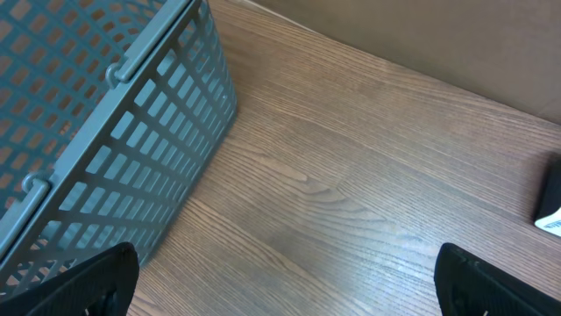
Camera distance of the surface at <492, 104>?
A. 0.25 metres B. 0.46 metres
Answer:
B. 0.46 metres
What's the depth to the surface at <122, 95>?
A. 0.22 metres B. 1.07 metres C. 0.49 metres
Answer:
A. 0.22 metres
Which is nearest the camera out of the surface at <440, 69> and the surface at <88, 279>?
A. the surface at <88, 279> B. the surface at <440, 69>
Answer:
A. the surface at <88, 279>
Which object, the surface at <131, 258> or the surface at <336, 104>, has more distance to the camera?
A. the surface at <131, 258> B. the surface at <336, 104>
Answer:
B. the surface at <336, 104>
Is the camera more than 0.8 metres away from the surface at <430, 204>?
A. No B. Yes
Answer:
A. No
